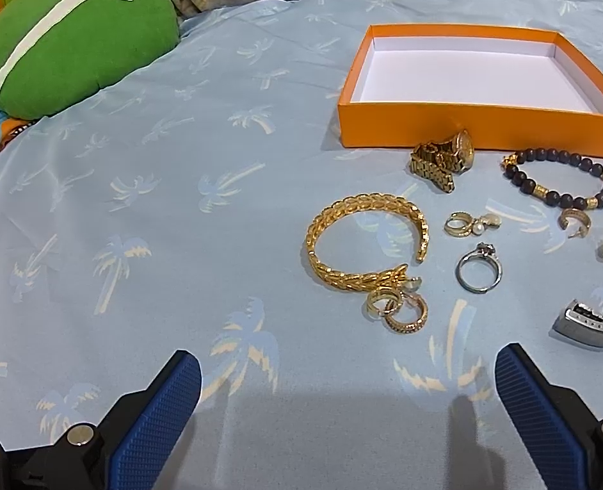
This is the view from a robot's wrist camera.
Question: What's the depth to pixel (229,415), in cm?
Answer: approximately 13.8 cm

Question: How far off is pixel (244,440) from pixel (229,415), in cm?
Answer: approximately 1.2 cm

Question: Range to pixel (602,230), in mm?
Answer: approximately 160 mm

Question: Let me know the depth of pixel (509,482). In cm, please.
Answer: approximately 9.8 cm

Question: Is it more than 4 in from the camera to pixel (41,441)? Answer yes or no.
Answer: yes

